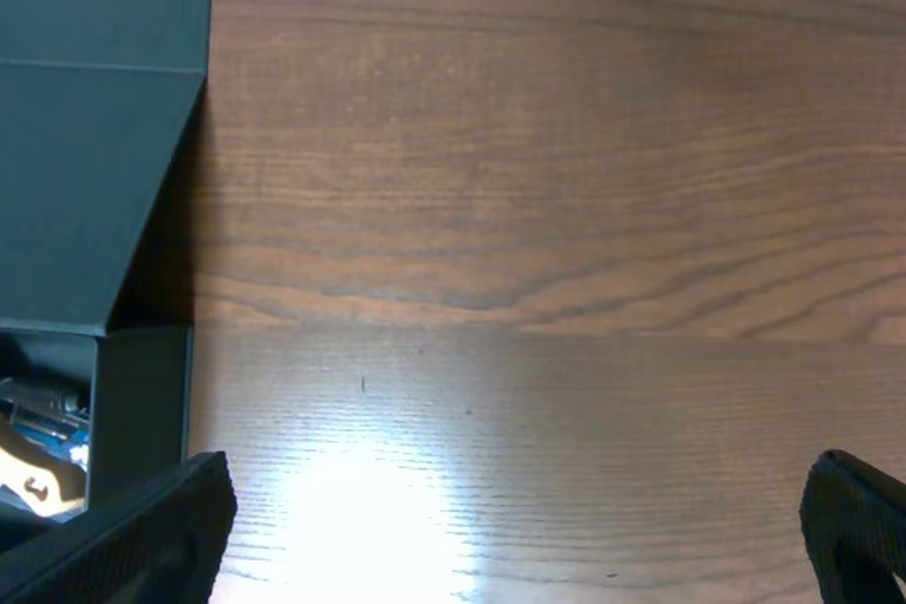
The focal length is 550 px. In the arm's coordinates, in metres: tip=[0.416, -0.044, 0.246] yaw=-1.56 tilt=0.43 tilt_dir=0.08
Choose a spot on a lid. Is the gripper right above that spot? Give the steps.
Lid: pixel (78, 98)
Spot straight below the gripper: (504, 354)
Offset right in the image ≈ -0.276 m
Offset up in the image ≈ 0.166 m
Image right, in the arm's axes = (cos(yaw), sin(yaw)) = (cos(-1.56), sin(-1.56)) = (0.011, -1.000)
Image up, in the arm's axes = (-sin(yaw), cos(yaw)) = (1.000, 0.011)
Move = offset right · image right + offset up · image up = -0.276 · (0.011, -1.000) + 0.166 · (1.000, 0.011) = (0.163, 0.278) m
Target = tip + move = (0.416, -0.044) + (0.163, 0.278) = (0.579, 0.234) m
Length of the move = √(0.163² + 0.278²) = 0.322 m
Lined up (within 0.02 m)? 0.322 ≥ 0.02, so no
